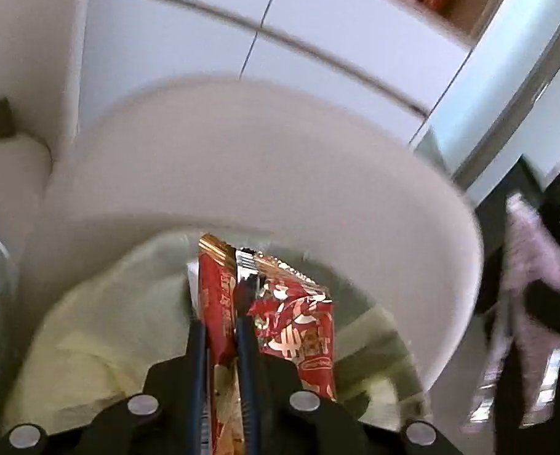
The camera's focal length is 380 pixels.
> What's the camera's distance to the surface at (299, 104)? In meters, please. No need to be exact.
0.25
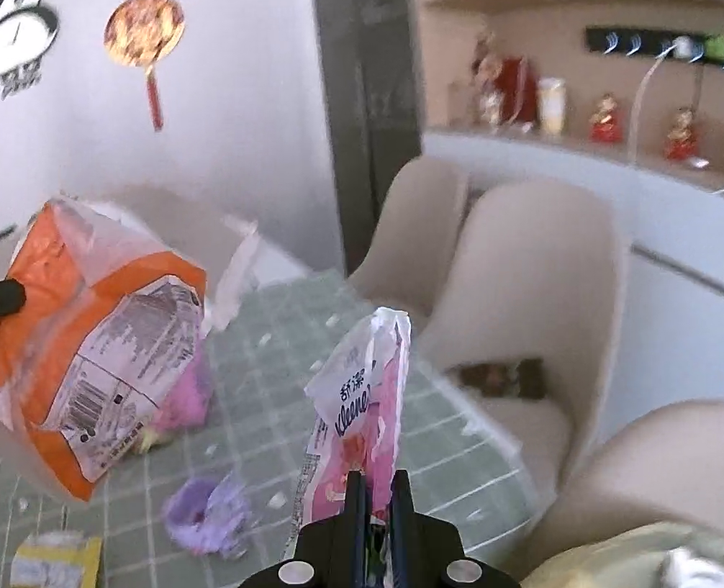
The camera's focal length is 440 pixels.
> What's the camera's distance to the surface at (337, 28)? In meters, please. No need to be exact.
1.80
